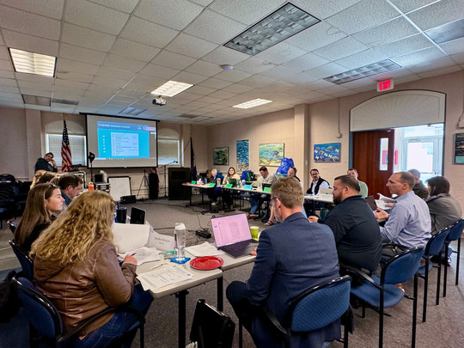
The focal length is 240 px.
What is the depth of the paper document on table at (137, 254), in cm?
192.0
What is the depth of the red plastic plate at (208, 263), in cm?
173.2
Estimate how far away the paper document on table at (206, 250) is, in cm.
199.9
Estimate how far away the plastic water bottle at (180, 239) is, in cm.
190.4
